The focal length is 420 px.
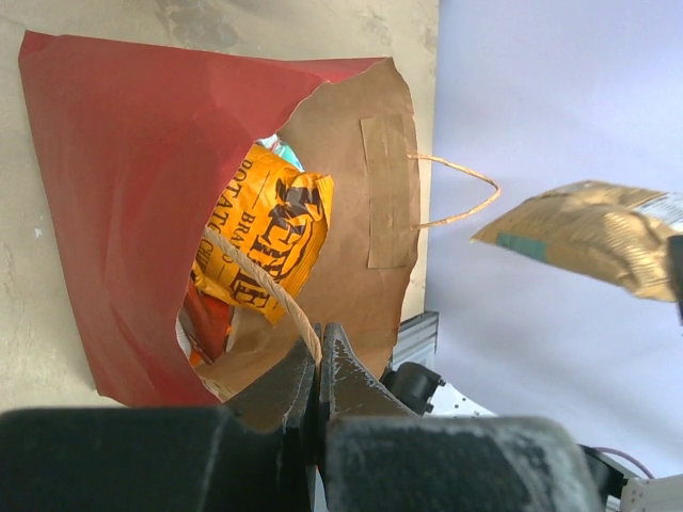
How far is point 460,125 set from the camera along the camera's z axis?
2.831 feet

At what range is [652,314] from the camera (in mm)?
695

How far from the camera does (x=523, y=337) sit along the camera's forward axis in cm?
83.7

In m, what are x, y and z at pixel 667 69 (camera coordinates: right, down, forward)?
(0.506, -0.300, 0.649)

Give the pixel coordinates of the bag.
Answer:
[117, 213]

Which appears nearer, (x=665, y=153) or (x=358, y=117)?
(x=358, y=117)

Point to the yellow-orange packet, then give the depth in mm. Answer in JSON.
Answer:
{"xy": [267, 240], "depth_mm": 347}

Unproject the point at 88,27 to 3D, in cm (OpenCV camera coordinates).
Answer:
(-22.4, -20.1, 35.4)

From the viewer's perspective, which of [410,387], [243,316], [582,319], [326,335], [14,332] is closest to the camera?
[326,335]

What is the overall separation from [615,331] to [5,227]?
86.7cm

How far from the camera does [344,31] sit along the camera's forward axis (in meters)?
0.606

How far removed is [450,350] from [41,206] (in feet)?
2.673

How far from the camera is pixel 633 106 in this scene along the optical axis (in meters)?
0.679

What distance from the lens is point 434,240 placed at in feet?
3.048

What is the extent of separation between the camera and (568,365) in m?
0.789

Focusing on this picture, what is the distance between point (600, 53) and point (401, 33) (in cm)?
34.0

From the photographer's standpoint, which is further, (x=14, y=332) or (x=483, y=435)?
(x=14, y=332)

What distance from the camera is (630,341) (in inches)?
28.35

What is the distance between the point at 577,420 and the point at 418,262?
1.418 ft
